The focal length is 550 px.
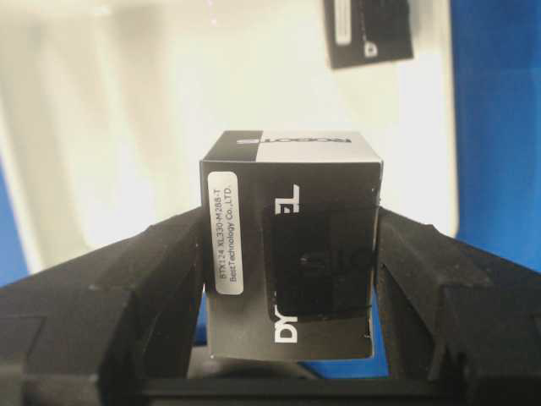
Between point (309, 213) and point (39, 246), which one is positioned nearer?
point (309, 213)

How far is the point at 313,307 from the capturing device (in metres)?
0.143

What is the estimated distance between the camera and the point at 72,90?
376mm

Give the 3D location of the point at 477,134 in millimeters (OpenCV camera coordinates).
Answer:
(144, -52, 377)

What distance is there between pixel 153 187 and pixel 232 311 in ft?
0.858

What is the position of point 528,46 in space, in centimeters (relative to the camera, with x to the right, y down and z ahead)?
(17.2, -10.8, 36.1)

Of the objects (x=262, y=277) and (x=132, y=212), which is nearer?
(x=262, y=277)

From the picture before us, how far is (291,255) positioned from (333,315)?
0.020 m

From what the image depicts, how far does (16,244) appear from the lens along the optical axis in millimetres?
412

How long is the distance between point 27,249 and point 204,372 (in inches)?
6.36

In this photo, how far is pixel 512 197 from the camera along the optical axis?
39.0 centimetres

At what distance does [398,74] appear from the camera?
363 millimetres

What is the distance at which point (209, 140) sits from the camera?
38.4cm

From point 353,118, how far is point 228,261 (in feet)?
0.837

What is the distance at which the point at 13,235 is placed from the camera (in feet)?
1.346

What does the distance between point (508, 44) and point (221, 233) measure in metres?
0.302

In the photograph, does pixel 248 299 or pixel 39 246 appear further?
pixel 39 246

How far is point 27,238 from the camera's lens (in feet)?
1.279

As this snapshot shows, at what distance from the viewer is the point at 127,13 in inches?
14.17

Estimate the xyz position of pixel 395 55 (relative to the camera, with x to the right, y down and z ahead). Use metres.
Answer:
(0.081, -0.098, 0.347)

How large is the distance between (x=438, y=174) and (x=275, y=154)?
0.267m
